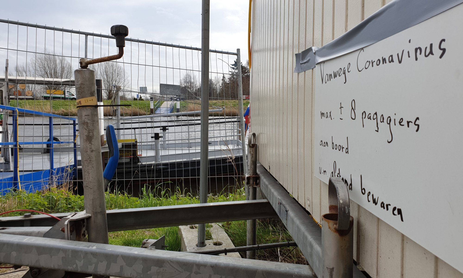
Find the true width of the metal pole at column 90, row 156.
a) 0.03 m
b) 0.06 m

b)

Taking depth into account, what's the distance between the concrete block at column 210, row 243 and the metal pole at column 90, row 156?
a) 0.51 m
b) 1.03 m

b)

Pick the farther one: the metal pole at column 90, row 156 or the concrete block.
a) the concrete block
b) the metal pole

a)

